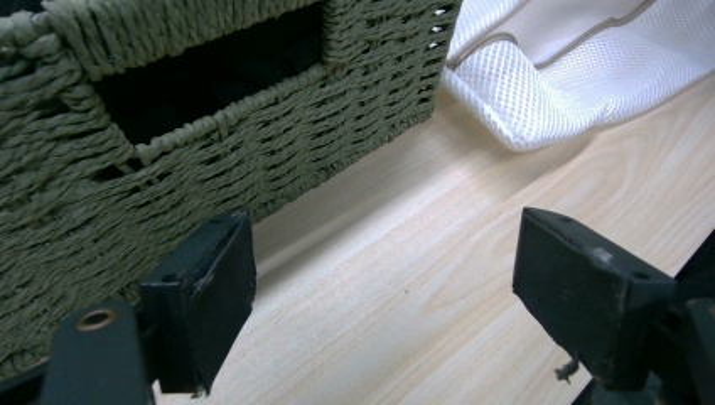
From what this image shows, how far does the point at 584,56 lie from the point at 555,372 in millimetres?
243

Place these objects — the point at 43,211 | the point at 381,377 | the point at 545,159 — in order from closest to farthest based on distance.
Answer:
1. the point at 43,211
2. the point at 381,377
3. the point at 545,159

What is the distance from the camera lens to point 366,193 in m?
0.206

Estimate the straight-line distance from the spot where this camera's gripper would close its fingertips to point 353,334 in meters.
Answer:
0.072

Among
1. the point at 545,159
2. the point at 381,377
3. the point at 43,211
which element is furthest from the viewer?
the point at 545,159

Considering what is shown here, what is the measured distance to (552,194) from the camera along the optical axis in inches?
8.50

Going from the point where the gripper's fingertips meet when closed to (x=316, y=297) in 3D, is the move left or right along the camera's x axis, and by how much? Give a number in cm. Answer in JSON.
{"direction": "left", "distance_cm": 2.9}

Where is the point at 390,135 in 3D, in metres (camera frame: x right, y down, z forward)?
(0.021, -0.041, 0.226)

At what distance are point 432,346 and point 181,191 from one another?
12.5 cm

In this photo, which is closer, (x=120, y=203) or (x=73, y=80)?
(x=73, y=80)

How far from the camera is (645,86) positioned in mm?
269

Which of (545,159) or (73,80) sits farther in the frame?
(545,159)

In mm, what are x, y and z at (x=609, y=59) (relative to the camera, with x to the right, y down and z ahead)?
(199, -111, 283)

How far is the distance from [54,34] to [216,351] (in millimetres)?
83

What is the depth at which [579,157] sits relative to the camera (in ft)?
0.769

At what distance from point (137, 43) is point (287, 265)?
0.112m

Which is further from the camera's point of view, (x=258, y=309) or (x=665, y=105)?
(x=665, y=105)

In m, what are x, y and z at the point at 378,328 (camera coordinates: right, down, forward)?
(0.010, 0.056, 0.163)

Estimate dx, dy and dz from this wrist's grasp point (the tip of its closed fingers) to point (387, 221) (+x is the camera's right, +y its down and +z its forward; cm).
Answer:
(0.6, 0.4, 8.4)

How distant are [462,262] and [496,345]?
0.135 feet

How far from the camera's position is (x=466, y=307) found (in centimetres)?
17.2

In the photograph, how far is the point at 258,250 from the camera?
0.180 metres

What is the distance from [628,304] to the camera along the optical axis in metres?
0.063

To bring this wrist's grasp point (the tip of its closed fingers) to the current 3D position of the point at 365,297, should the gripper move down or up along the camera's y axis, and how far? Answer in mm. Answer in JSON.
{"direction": "down", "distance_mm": 38}

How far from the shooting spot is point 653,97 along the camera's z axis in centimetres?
27.0

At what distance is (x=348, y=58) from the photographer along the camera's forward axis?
0.515 feet
